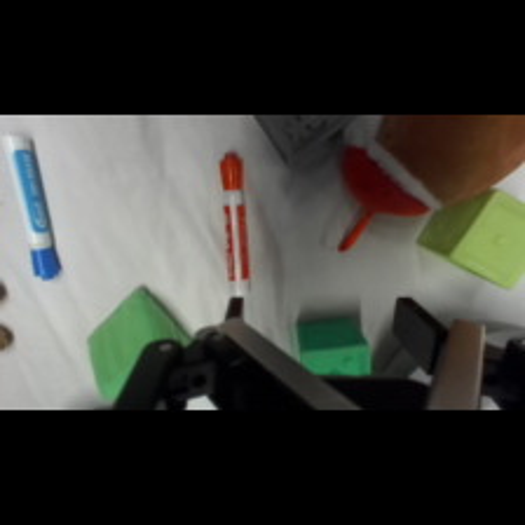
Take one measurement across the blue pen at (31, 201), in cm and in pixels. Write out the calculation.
Actual size: about 12.1 cm
Edges: (17, 136), (49, 278)
Apparent size = sqrt((49 - 17)^2 + (278 - 136)^2) = 146 px
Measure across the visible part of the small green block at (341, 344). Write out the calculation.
Actual size: about 5.3 cm
Edges: (298, 344), (366, 344)
Apparent size = 366 - 298 = 68 px
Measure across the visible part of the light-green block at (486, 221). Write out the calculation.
Actual size: about 5.3 cm
Edges: (465, 267), (501, 191)
Apparent size = sqrt((501 - 465)^2 + (267 - 191)^2) = 84 px
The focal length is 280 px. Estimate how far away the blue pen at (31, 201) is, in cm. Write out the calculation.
Distance = focal length * actual size / apparent size = 280 * 12.1 / 146 = 23.2 cm
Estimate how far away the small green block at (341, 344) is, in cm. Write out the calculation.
Distance = focal length * actual size / apparent size = 280 * 5.3 / 68 = 21.8 cm
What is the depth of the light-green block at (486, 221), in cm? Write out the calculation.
Distance = focal length * actual size / apparent size = 280 * 5.3 / 84 = 17.7 cm
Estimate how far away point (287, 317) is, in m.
0.270
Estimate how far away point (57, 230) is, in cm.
25.8
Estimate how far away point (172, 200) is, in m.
0.248
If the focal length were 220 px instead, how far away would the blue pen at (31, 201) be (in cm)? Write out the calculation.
Distance = focal length * actual size / apparent size = 220 * 12.1 / 146 = 18.2 cm
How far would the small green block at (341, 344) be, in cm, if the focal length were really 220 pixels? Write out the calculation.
Distance = focal length * actual size / apparent size = 220 * 5.3 / 68 = 17.1 cm
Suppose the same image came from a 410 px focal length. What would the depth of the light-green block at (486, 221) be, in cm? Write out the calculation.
Distance = focal length * actual size / apparent size = 410 * 5.3 / 84 = 25.9 cm
